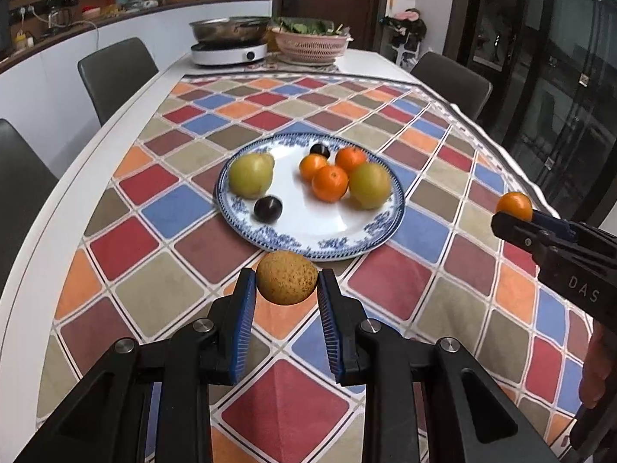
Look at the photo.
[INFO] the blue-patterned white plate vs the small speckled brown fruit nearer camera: small speckled brown fruit
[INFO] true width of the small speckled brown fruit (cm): 2.6
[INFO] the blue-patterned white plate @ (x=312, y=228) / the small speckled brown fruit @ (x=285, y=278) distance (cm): 16.5
